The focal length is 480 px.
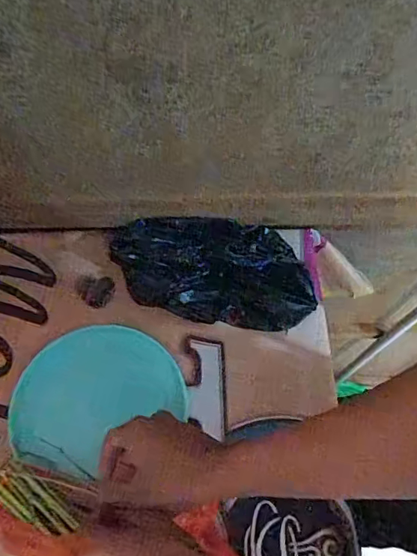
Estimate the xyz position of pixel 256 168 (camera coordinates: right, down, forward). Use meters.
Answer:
(0.055, -0.124, 0.550)

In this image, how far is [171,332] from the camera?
1.881 ft

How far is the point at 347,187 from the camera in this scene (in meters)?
0.572

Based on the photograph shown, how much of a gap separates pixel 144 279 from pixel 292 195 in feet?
0.676

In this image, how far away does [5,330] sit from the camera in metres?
0.585

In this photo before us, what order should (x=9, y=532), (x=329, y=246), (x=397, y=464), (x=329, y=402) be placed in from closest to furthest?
1. (x=397, y=464)
2. (x=9, y=532)
3. (x=329, y=402)
4. (x=329, y=246)

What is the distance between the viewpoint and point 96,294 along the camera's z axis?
0.607m

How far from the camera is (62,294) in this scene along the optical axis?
24.02 inches

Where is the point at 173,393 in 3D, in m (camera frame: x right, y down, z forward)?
(-0.040, 0.132, 0.557)

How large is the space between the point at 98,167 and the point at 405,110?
335 mm

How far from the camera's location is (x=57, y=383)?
0.556m

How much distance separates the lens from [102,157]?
546 mm

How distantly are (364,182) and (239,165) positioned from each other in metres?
0.151

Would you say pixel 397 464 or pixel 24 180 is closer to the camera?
pixel 397 464

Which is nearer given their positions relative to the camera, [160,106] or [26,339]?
[160,106]

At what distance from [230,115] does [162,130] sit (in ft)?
0.246

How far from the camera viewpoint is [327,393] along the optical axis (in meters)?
0.550

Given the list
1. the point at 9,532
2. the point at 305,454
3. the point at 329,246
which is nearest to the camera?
the point at 305,454

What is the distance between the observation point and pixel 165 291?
0.579 m

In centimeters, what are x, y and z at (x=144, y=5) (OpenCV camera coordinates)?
(-5.2, -21.9, 38.5)

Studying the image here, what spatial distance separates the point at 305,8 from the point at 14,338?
0.466m

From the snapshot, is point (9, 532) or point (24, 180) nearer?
point (9, 532)

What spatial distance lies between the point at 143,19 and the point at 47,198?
270 mm
